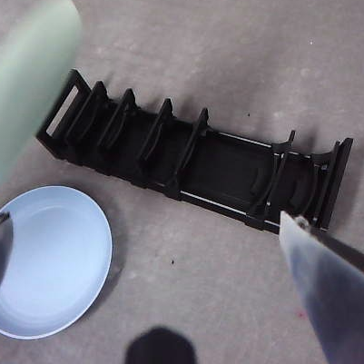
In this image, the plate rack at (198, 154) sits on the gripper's right.
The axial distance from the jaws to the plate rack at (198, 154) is 41.9 centimetres.
